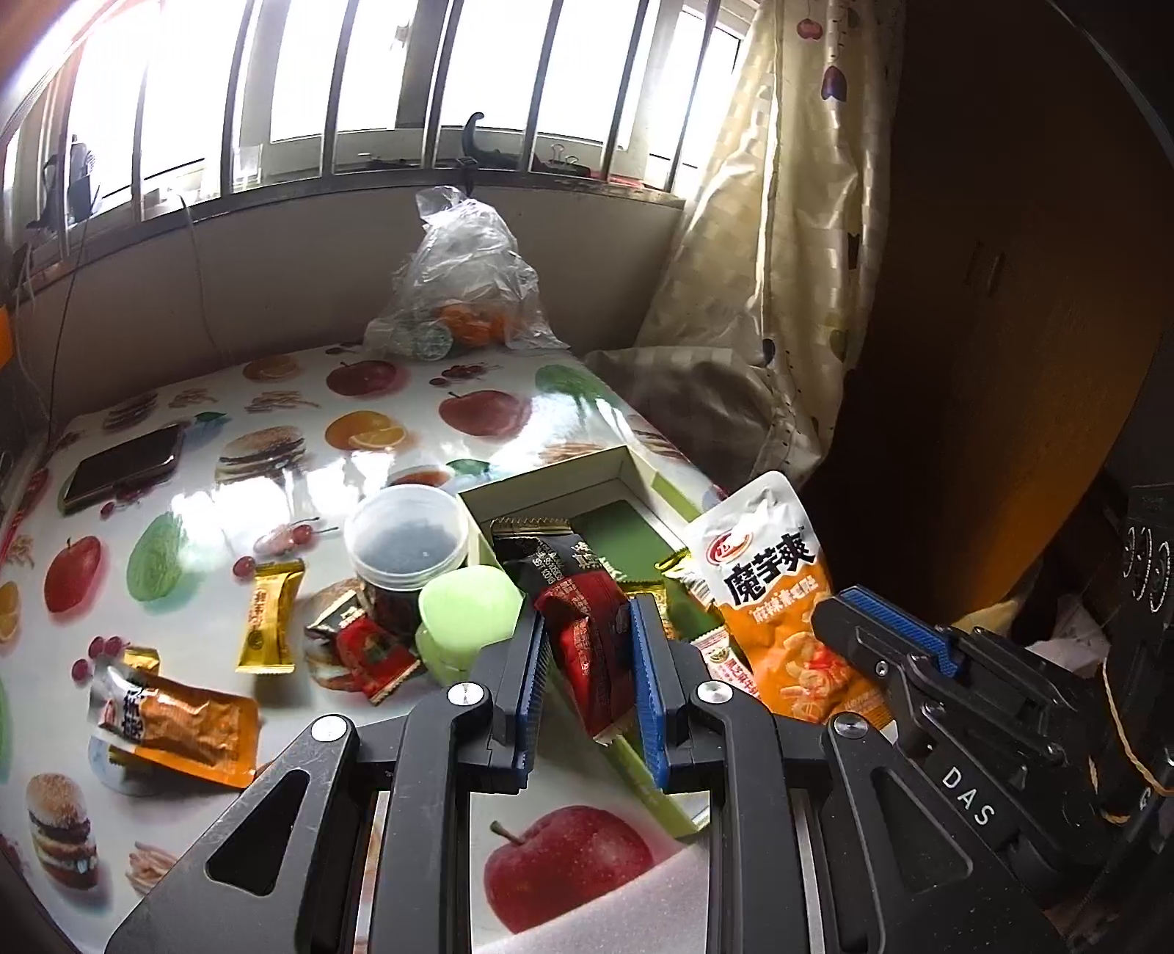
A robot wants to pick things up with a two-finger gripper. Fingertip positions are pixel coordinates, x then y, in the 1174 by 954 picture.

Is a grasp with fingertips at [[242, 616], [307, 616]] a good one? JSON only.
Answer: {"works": true}

